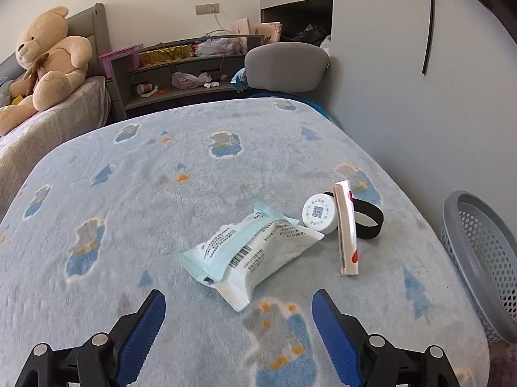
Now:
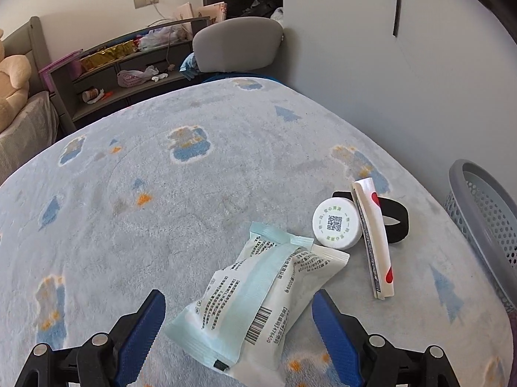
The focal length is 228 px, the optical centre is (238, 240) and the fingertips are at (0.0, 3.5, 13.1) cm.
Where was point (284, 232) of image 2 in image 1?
[279, 214]
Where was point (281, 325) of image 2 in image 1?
[255, 259]
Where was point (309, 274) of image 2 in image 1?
[289, 240]
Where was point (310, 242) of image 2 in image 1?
[296, 222]
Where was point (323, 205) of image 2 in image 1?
[311, 198]
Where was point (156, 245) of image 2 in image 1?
[185, 208]
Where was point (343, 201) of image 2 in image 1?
[326, 196]
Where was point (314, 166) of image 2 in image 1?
[318, 175]
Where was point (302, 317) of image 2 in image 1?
[279, 272]
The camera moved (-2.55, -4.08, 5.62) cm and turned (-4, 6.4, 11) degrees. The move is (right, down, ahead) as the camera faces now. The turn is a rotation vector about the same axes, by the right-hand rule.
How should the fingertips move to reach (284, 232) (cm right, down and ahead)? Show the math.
Match in image 1: (279, 214)
Lens distortion: small
Without the rotation = (279, 214) rotated by (4, -6.4, -11) degrees = (246, 193)
Disparity in y = 193 - 232 = -39 px
Pixels from centre = 193 - 240 = -47 px
Depth = (focal length * move down - pixels from centre * move ahead) / disparity = (228 * (-4.08) - (-47) * 5.62) / (-39) = (-930.24 - (-264.14)) / (-39) = -666.1 / (-39) = 17.1 cm
Right of the camera = (x - centre x) * depth / focal length = (284 - 238) * 17.1 / 228 = 3.5 cm
Down from the camera = (y - centre y) * depth / focal length = (232 - 240) * 17.1 / 228 = -0.6 cm
From the fingertips = (right, down, depth) - fingertips = (3.5, -0.6, 17.1) - (0.0, 3.5, 13.1) = (3.5, -4.1, 4.0) cm
Between the fingers? no
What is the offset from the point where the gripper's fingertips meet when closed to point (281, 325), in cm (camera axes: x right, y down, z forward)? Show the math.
Match in image 1: (255, 259)
Lens distortion: small
Without the rotation = (255, 259) rotated by (4, -6.4, -11) degrees = (231, 242)
Disparity in y = 242 - 325 = -83 px
Pixels from centre = 242 - 240 = 2 px
Depth = (focal length * move down - pixels from centre * move ahead) / disparity = (228 * (-4.08) - 2 * 5.62) / (-83) = (-930.24 - 11.24) / (-83) = -941.48 / (-83) = 11.3 cm
Right of the camera ~ 2.2 cm
Down from the camera ~ 4.5 cm
From the fingertips = (right, down, depth) - fingertips = (2.2, 4.5, 11.3) - (0.0, 3.5, 13.1) = (2.2, 1.0, -1.8) cm
Between the fingers? maybe
